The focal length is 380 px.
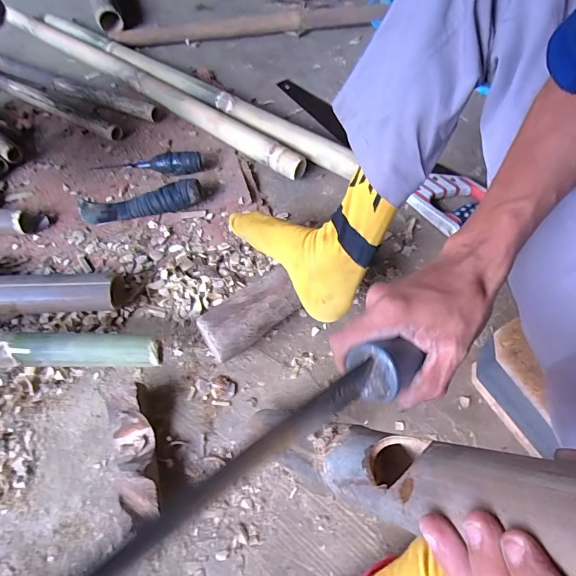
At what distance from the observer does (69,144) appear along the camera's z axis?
2.306 ft

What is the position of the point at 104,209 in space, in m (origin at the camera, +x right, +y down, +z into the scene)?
(-0.296, -0.126, 0.619)

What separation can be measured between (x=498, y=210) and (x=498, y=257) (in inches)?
1.39

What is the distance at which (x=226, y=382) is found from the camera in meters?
0.50

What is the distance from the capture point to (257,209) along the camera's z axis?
63.6 cm

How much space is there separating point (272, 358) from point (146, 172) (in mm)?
396

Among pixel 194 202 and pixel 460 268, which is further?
pixel 194 202

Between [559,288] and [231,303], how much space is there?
1.156ft

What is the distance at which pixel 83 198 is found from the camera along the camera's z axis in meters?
0.64

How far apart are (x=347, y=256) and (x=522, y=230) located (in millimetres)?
197

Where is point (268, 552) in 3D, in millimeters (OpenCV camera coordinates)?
(-22, 290, 420)

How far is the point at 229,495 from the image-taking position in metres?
0.45

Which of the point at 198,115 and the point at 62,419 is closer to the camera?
the point at 62,419

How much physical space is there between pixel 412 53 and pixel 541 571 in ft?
1.27

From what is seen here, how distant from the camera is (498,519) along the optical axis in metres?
0.15

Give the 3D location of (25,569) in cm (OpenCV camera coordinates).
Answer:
(-27.5, 29.5, 40.3)

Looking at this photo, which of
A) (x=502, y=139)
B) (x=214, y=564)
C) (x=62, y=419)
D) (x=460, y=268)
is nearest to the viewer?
(x=460, y=268)

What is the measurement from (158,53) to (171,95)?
183mm

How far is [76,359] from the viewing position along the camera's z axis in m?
0.45

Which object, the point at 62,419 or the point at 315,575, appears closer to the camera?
the point at 315,575

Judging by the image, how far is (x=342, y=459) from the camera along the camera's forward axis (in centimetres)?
26.3

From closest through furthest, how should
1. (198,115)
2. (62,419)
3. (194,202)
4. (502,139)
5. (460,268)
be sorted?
1. (460,268)
2. (502,139)
3. (62,419)
4. (194,202)
5. (198,115)

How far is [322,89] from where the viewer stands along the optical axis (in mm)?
805
